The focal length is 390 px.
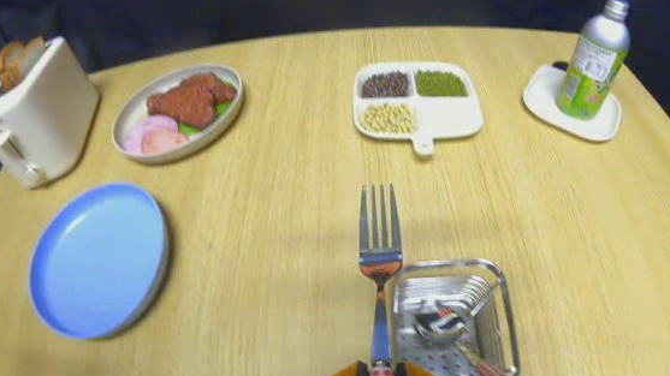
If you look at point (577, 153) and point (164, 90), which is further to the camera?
point (164, 90)

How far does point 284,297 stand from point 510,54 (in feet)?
1.693

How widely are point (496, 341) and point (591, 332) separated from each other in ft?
0.304

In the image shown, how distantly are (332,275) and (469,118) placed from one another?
0.261 metres

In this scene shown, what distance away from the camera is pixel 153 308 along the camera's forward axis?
356 mm

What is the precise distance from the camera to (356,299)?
0.333 metres

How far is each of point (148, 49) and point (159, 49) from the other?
0.029 m

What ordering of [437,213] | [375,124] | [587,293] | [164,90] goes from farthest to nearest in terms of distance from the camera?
[164,90] > [375,124] > [437,213] > [587,293]

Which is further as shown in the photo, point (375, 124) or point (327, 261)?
point (375, 124)

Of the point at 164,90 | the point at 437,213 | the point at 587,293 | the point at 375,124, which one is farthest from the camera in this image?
the point at 164,90

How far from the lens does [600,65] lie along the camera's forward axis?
0.347 meters

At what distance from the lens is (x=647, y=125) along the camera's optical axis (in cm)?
41.1

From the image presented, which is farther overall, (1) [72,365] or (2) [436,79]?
(2) [436,79]

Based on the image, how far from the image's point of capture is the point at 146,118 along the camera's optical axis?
1.799 feet

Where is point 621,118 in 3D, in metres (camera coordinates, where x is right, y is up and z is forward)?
(0.384, 0.117, 0.427)

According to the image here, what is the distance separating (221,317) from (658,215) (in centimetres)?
47.4

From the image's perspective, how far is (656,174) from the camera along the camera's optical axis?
1.181 feet

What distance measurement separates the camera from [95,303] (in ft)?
1.157

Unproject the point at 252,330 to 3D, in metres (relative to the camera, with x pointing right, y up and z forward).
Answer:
(-0.078, -0.146, 0.329)

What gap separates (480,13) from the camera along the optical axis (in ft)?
2.105

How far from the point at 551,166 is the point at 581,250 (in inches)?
4.75

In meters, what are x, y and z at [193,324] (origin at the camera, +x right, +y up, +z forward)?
(-0.140, -0.147, 0.340)

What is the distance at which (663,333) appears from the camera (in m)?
0.247
